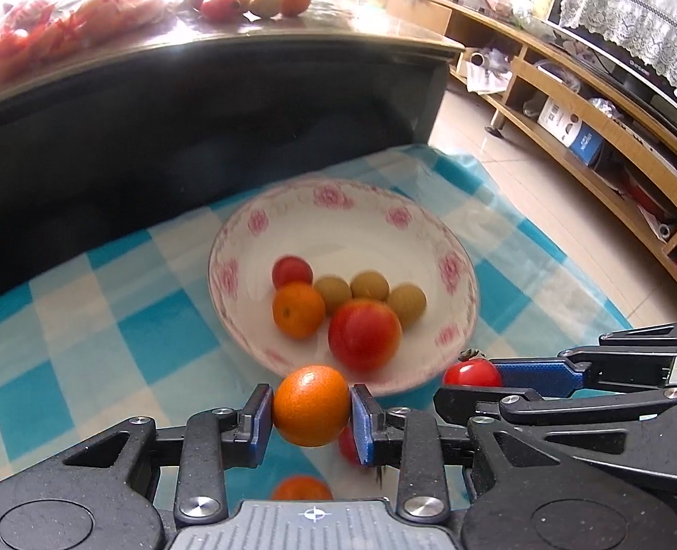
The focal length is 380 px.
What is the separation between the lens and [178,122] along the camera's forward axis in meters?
0.23

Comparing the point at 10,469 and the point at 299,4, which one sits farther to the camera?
the point at 299,4

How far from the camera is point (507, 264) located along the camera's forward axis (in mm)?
295

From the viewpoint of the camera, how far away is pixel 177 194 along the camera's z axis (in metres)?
0.27

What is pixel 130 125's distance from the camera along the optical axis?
210mm

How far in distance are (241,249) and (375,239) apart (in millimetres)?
99

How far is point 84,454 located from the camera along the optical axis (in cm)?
6.8

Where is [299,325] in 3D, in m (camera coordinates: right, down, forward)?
(-0.022, 0.028, 0.210)

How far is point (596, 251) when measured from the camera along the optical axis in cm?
81.6

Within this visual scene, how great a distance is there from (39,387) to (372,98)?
0.34 meters

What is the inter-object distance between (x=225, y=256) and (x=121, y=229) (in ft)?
0.32

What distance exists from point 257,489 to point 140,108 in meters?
0.24

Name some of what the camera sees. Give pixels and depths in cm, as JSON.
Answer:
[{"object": "flowered white bowl", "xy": [459, 267], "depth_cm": 25.1}, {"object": "orange tangerine", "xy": [311, 403], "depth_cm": 12.4}]

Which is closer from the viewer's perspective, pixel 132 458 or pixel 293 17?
pixel 132 458

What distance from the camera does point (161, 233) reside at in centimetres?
26.5

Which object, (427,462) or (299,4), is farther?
(299,4)

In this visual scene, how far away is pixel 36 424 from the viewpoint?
0.16 m

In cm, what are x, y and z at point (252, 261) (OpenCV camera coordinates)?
(-5.7, -0.9, 24.6)
